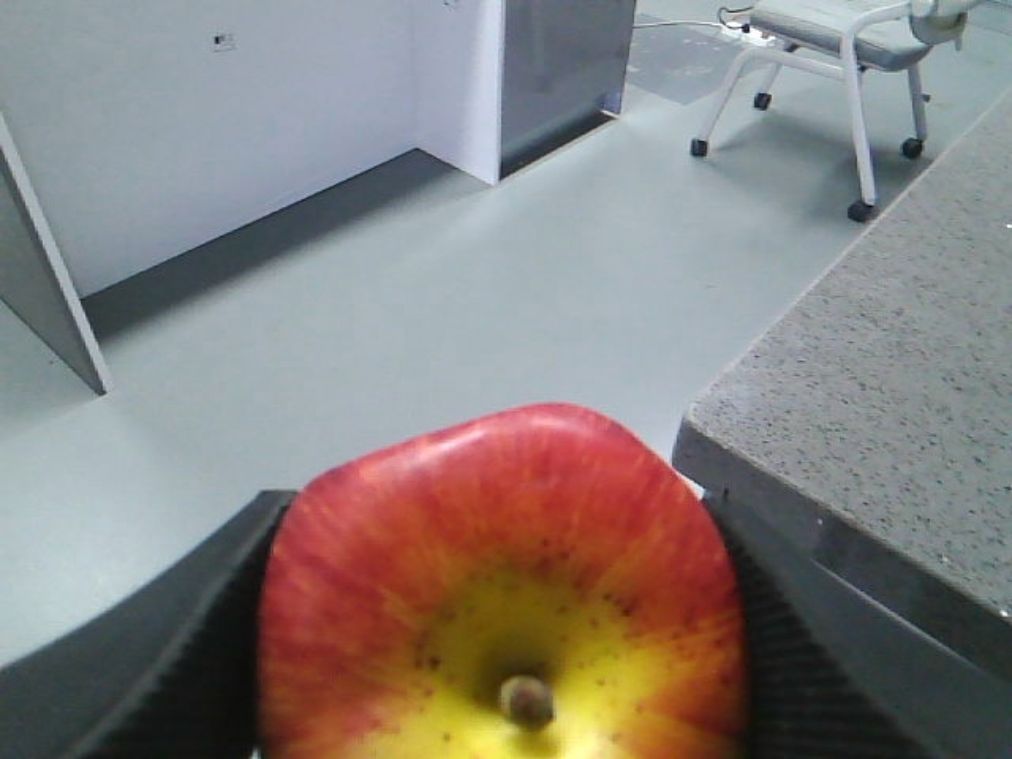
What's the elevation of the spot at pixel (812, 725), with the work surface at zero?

Roughly 22.1 centimetres.

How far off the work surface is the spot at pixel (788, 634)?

Roughly 22.1 centimetres.

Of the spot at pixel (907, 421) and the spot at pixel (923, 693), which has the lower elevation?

The spot at pixel (907, 421).

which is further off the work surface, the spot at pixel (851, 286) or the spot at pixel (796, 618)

The spot at pixel (796, 618).

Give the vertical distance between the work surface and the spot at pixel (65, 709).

Roughly 22.9 centimetres.

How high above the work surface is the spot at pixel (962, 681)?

Roughly 22.8 centimetres.

